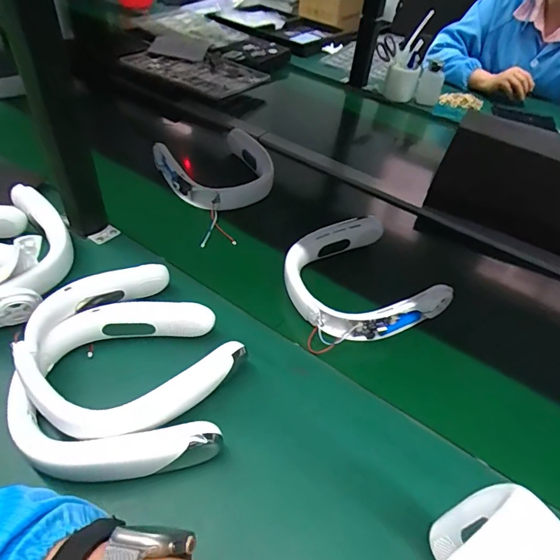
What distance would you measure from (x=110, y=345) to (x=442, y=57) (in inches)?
50.78

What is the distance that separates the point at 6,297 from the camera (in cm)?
47.9

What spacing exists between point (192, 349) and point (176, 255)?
0.622 ft

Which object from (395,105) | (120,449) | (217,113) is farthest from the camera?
(395,105)

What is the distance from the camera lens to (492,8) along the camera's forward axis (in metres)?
1.199

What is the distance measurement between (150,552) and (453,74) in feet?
4.588

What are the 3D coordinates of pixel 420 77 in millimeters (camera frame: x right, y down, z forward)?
(378, -545, 1119)

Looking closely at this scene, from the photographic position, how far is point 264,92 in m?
1.300

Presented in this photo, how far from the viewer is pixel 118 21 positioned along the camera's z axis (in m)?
1.372

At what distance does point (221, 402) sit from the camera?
45.9cm

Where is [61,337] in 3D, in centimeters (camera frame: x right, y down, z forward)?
(-24.5, 6.4, 46.7)

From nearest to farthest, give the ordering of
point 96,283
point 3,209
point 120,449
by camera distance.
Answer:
point 120,449 → point 96,283 → point 3,209

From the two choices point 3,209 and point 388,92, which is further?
point 388,92

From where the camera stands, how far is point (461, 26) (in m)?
1.245

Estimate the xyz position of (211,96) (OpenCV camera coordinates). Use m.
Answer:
(-0.166, -0.447, 1.012)

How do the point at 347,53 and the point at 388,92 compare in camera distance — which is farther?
the point at 347,53

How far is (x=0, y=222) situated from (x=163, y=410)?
40.0 cm

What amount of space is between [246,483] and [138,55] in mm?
1145

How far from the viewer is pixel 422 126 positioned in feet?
3.977

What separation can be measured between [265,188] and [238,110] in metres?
0.455

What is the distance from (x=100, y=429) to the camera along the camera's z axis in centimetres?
38.6

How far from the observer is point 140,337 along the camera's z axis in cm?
50.3

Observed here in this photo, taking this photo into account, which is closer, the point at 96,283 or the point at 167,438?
the point at 167,438
